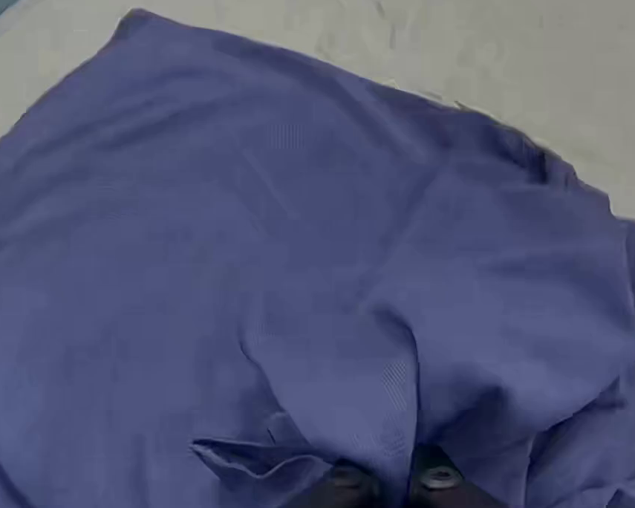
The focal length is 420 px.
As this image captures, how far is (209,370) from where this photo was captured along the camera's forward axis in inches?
6.04

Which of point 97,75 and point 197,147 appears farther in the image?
point 97,75

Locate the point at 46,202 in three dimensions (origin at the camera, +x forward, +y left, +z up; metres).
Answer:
(0.231, 0.170, 0.032)

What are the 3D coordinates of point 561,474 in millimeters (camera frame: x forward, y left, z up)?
(88, -62, -59)

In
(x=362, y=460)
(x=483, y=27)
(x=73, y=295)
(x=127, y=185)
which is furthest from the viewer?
(x=483, y=27)

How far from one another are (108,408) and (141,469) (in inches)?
1.18

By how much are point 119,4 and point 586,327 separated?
0.526m

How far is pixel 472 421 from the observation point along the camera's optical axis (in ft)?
0.287

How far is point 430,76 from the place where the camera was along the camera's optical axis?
222mm

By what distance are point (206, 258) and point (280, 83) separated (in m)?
0.120

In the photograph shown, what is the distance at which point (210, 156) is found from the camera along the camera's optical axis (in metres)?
0.217

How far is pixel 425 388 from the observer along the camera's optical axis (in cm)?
8.8

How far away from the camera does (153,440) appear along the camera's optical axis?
141 mm

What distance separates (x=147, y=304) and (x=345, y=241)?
0.090 meters

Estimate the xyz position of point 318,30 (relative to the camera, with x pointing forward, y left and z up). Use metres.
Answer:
(0.270, 0.005, 0.155)

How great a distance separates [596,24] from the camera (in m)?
0.238

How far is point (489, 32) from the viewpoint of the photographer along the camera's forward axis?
24.2cm

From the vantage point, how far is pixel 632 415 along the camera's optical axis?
91mm

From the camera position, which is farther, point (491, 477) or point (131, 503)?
point (131, 503)

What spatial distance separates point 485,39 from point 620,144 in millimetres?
116

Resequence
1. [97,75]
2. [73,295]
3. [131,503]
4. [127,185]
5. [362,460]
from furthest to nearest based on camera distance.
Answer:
[97,75], [127,185], [73,295], [131,503], [362,460]

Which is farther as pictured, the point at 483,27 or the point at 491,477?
the point at 483,27
